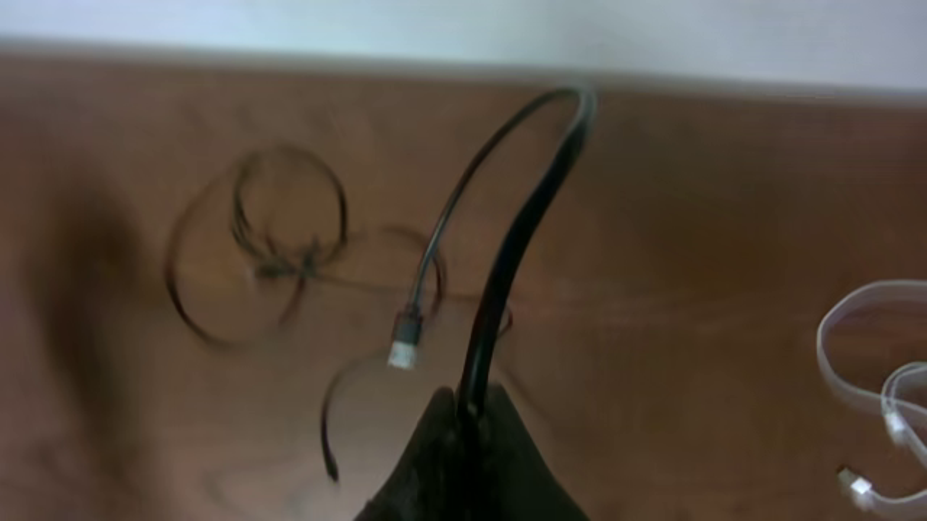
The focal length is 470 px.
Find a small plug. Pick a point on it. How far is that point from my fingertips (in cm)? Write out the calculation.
Where the fingertips would meet: at (458, 431), depth ~ 9.5 cm
Small plug: at (407, 330), depth ~ 55.1 cm
Forward = object depth - fingertip depth = 55.1 - 9.5 = 45.6 cm
Right of the fingertips ~ -6.0 cm
Down from the fingertips ~ 5.0 cm
Total distance = sqrt(forward**2 + right**2 + down**2) = sqrt(45.6**2 + (-6.0)**2 + 5.0**2) = 46.3 cm
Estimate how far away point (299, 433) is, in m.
0.523
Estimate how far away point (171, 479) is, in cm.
51.6
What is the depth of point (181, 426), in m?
0.534
